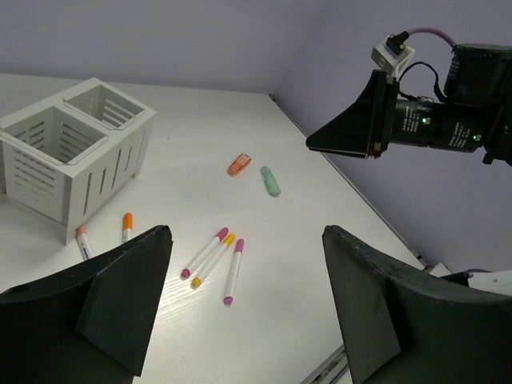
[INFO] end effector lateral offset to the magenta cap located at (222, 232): 54 millimeters left
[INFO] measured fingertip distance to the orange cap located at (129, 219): 372 millimeters
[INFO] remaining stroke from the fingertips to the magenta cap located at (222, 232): 208 millimeters
